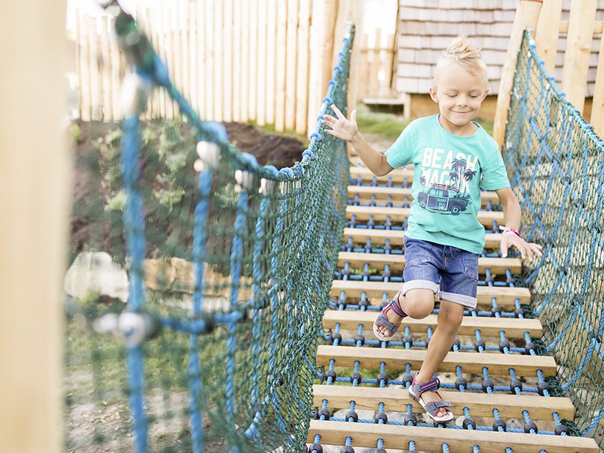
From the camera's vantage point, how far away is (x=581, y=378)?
267 cm

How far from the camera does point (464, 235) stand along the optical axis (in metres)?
2.16

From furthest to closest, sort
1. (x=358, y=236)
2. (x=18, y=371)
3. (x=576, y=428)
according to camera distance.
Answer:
(x=358, y=236), (x=576, y=428), (x=18, y=371)

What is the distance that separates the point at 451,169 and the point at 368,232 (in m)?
1.25

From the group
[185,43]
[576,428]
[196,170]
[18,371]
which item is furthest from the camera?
[185,43]

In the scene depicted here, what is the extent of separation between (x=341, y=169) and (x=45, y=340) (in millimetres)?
3070

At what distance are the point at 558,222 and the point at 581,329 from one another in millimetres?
565

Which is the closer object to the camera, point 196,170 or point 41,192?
point 41,192

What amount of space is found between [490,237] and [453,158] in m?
1.25

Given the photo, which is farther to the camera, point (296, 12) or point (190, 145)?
point (296, 12)

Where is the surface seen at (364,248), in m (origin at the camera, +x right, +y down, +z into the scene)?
(0.31, 0.11, 3.36)

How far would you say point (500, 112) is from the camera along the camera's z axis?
12.4 ft

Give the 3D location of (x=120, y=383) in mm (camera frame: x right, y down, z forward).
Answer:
(-324, 281, 1225)

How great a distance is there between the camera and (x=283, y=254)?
1743 mm

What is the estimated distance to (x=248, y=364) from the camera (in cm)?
144

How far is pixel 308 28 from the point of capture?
17.3ft

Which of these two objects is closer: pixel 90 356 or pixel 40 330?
pixel 40 330

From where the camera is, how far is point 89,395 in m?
1.20

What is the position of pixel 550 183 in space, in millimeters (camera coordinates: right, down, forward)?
(1127, -193, 3115)

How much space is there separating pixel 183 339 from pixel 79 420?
9.79 feet

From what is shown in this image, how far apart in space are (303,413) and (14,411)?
5.02ft

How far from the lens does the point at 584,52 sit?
3.82 m

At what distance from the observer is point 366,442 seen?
2.17 meters
